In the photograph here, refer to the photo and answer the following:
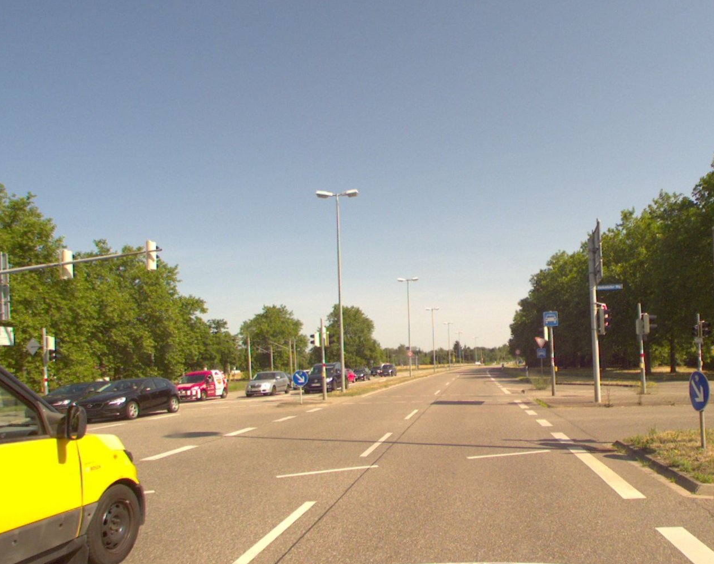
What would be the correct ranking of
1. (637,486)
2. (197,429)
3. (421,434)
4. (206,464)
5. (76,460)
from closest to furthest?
(76,460) → (637,486) → (206,464) → (421,434) → (197,429)

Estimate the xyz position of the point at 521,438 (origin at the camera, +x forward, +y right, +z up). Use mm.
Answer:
(9895, 3193, -2973)

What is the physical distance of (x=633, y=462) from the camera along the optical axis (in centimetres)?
703

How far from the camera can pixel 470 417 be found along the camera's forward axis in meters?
14.5

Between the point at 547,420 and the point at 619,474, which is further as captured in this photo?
the point at 547,420

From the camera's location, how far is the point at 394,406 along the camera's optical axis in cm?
1928

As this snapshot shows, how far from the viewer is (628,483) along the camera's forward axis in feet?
18.9

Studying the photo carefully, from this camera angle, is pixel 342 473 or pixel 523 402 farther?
pixel 523 402

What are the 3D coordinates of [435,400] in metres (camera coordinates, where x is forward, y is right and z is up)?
(21.58, 3.26, -4.72)

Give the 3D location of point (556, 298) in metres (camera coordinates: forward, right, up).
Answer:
(61.60, 23.83, -1.70)

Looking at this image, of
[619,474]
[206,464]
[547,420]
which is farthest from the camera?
[547,420]

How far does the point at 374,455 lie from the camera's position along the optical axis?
880 cm

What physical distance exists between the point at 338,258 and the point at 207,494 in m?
22.4

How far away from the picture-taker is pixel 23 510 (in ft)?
12.1

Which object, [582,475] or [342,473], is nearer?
[582,475]

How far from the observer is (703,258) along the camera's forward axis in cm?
3313

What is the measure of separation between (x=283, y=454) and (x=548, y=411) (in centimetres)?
891

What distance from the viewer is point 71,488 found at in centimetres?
409

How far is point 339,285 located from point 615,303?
2841 cm

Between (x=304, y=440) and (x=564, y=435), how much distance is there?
5318mm

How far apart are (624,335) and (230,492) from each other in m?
45.7

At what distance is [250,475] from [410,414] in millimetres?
8686

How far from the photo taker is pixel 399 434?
1136 cm
